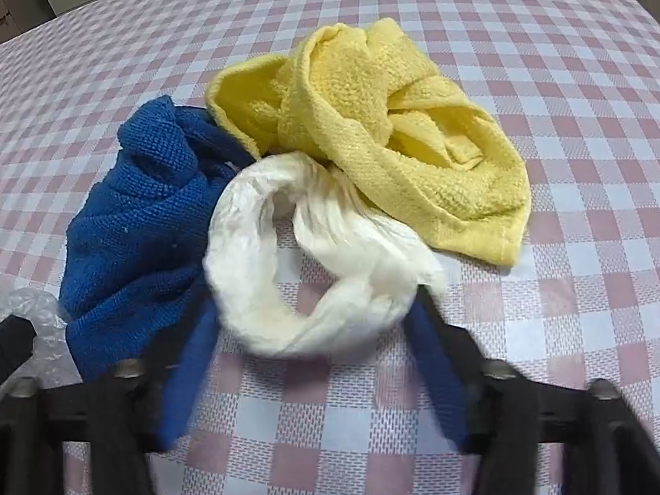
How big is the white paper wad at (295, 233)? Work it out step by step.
True span ≈ 6.8 cm
Endpoints: (253, 164), (362, 344)
Span in the image = √((362 − 253)² + (344 − 164)²) = 210 px
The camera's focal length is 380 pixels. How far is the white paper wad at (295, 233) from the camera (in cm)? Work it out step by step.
Distance = focal length × true span / span in the image = 380 × 6.8 / 210 = 12.3 cm
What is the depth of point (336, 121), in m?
0.12
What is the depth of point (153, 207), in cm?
12.0
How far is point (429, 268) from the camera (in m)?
0.12
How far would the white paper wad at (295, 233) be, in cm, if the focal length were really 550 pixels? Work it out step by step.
Distance = focal length × true span / span in the image = 550 × 6.8 / 210 = 17.8 cm
